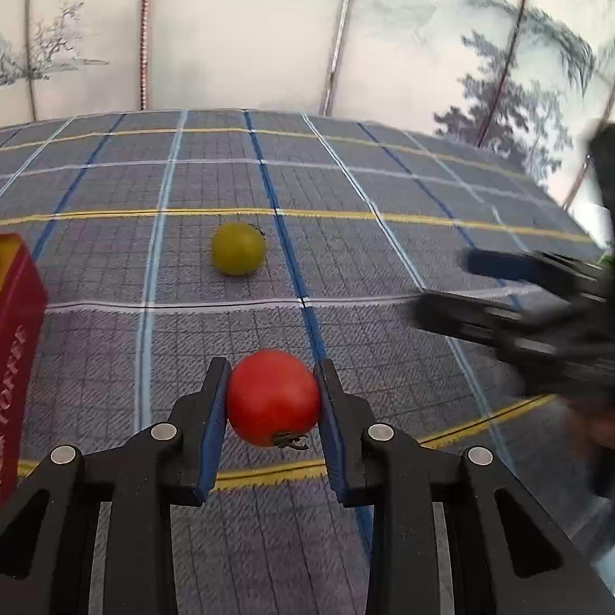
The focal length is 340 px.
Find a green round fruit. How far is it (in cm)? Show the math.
Pixel: (237, 249)
Opposite edges: (210, 248), (267, 248)
Size in the image = 267 - 210 = 57 px
Real size ≈ 3.8 cm
Depth = focal length * real size / size in the image = 340 * 3.8 / 57 = 22.7 cm
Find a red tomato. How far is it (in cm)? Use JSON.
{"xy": [273, 398], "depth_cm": 9.3}
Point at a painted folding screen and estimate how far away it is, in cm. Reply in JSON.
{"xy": [214, 18], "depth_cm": 63.7}
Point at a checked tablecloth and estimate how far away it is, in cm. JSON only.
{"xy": [379, 183], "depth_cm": 38.3}
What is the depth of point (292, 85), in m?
0.80
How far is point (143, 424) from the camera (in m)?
0.15
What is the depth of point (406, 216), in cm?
33.3
